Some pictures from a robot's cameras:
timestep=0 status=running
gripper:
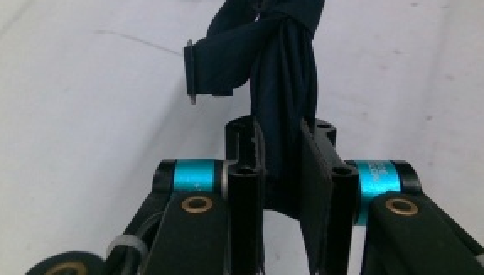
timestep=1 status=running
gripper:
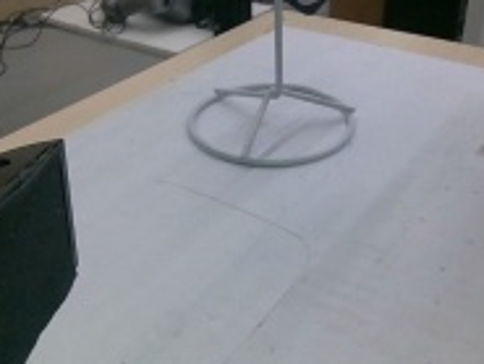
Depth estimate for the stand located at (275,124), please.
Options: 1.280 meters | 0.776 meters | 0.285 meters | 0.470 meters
0.470 meters
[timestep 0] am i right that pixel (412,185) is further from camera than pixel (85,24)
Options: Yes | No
No
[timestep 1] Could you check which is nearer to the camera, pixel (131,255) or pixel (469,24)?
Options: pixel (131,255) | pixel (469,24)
pixel (131,255)
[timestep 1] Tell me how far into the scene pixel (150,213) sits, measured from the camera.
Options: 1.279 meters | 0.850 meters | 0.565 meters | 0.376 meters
0.376 meters
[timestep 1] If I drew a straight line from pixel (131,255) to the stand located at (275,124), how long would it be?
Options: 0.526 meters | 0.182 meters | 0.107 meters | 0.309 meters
0.182 meters
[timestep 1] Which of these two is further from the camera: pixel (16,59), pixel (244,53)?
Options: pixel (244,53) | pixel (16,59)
pixel (16,59)
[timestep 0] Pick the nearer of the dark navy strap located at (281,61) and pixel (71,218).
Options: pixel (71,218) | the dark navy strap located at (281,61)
the dark navy strap located at (281,61)
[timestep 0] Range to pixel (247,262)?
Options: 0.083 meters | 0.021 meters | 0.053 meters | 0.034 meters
0.083 meters
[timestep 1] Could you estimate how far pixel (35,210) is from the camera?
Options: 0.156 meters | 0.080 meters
0.080 meters
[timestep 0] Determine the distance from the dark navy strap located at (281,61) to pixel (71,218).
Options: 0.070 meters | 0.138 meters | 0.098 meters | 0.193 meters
0.138 meters
